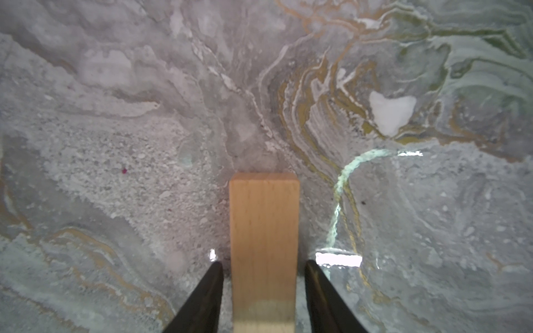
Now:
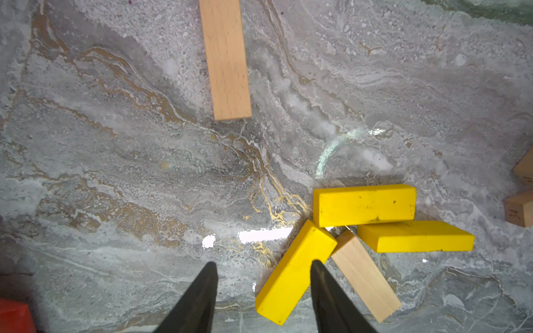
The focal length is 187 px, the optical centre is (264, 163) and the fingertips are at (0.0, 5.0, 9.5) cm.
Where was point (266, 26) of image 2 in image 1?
[333, 220]
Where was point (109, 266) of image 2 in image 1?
out of view
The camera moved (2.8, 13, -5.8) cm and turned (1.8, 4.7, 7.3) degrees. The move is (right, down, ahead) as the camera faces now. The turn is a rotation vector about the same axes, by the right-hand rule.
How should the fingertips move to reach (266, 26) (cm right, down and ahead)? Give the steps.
Match in image 1: (333, 220)
Lens distortion: small
With the camera's turn undone = (333, 220) rotated by (-1.8, -4.7, -7.3) degrees = (323, 217)
Shift in y = 217 - 26 = 191 px
Pixels from centre = 217 - 163 = 54 px
Depth = (focal length * move down - pixels from centre * move ahead) / shift = (187 * 13 - 54 * (-5.8)) / 191 = (2431 - (-313.2)) / 191 = 2744.2 / 191 = 14.4 cm
Right of the camera ≈ 0.1 cm
Down from the camera ≈ -9.9 cm
Offset = (right, down, depth) - fingertips = (0.1, -9.9, 14.4) - (0.0, 5.0, 9.5) = (0.1, -14.9, 4.9) cm
If I closed now, would that point be between the fingertips? no
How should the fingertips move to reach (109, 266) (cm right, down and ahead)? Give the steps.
Match in image 1: out of view, so can't triangulate
Estimated depth ≈ 16.6 cm
Right of the camera ≈ -13.8 cm
Down from the camera ≈ 8.6 cm
Offset = (right, down, depth) - fingertips = (-13.8, 8.6, 16.6) - (0.0, 5.0, 9.5) = (-13.8, 3.6, 7.1) cm
If I closed now, would that point be between the fingertips? no
